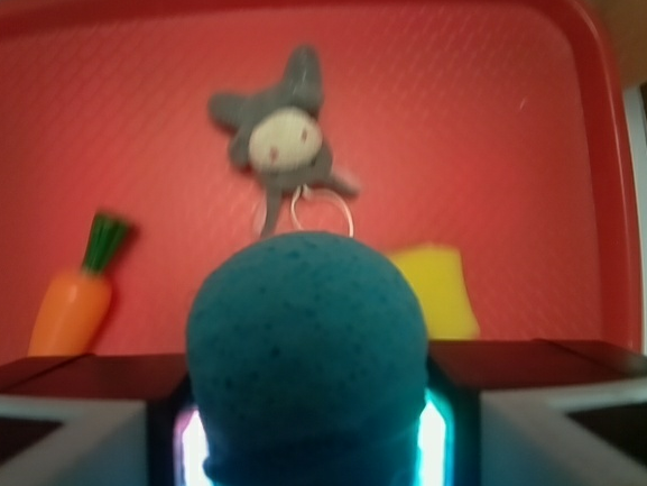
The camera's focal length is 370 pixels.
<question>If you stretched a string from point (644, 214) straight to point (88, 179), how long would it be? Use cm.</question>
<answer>33.8 centimetres</answer>
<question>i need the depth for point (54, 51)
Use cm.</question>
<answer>18.4 centimetres</answer>
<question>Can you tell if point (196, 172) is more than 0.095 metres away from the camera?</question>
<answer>yes</answer>
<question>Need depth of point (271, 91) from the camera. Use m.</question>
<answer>0.175 metres</answer>
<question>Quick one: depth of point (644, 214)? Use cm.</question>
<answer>23.3 centimetres</answer>
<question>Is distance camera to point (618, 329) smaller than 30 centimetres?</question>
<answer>yes</answer>
